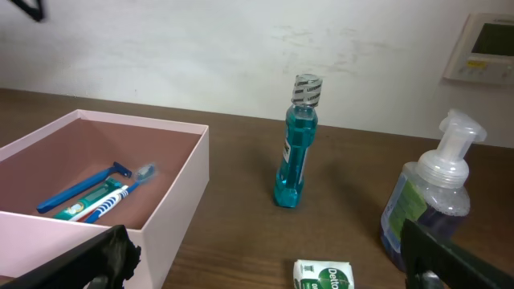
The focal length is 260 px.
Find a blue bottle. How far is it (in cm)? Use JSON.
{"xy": [300, 116], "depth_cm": 30.0}
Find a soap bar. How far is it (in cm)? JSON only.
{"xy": [316, 274], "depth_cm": 24.1}
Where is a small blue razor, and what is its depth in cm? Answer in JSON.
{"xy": [118, 168], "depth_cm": 39.0}
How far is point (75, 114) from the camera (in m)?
0.361
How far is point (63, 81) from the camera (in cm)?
64.1
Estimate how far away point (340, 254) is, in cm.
30.0
